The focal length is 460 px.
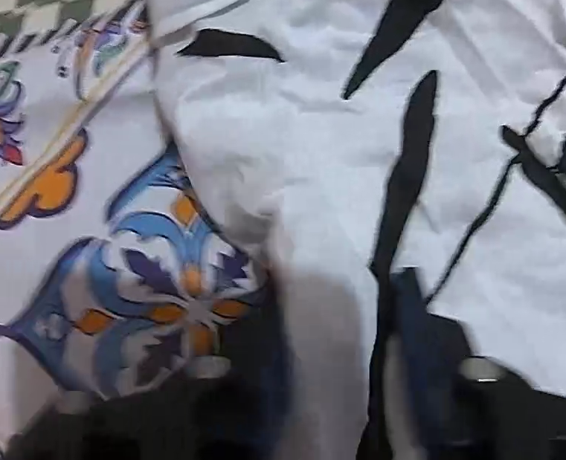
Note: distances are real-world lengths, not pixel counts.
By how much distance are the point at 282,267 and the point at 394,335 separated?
3.0cm

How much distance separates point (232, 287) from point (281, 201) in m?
0.027

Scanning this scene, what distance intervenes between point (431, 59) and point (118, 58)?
0.333 feet

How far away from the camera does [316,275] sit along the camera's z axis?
10.5cm

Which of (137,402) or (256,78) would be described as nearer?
(137,402)

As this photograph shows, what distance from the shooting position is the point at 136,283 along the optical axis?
0.120m

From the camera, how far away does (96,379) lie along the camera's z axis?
0.373 feet

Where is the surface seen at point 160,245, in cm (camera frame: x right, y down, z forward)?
(-3.4, 0.5, 12.5)

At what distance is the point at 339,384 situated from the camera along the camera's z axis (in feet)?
0.334

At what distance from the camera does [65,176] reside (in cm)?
12.9

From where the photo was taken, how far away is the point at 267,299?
0.345 feet

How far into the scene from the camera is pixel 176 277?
0.122 meters

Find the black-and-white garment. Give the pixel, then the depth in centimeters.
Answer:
[419, 105], 12.8 centimeters

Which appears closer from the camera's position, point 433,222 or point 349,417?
point 349,417

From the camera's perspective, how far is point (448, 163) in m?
0.127

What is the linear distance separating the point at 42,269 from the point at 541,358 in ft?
0.513

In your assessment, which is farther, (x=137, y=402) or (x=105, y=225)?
(x=105, y=225)

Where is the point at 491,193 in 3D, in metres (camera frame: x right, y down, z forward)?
(0.063, -0.010, 0.128)
